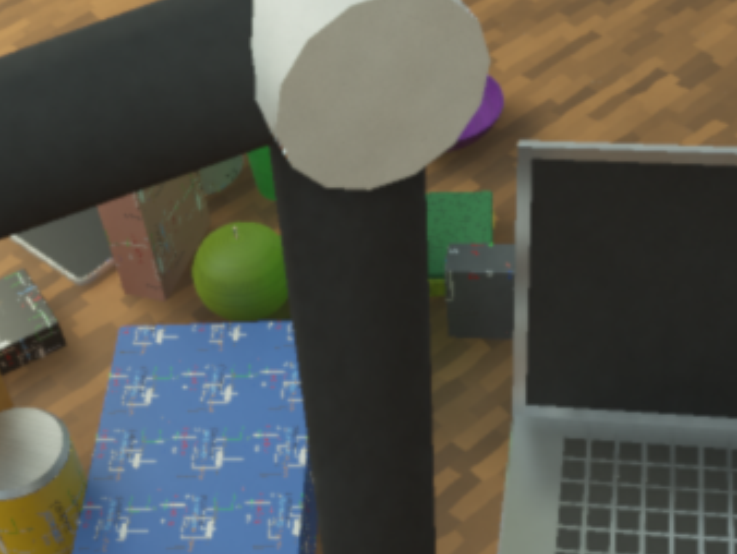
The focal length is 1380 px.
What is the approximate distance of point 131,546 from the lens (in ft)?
2.844

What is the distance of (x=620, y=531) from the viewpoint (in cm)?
90.8

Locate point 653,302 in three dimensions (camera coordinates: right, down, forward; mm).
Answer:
(190, 17, 923)

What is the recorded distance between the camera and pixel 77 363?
3.519 ft

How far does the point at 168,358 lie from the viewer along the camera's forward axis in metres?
0.977

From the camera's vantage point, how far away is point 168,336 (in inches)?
39.07

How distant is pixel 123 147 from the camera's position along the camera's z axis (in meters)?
0.367

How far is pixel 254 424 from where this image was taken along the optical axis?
0.929 m

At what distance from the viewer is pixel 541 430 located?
3.189 feet

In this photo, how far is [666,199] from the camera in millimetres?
887
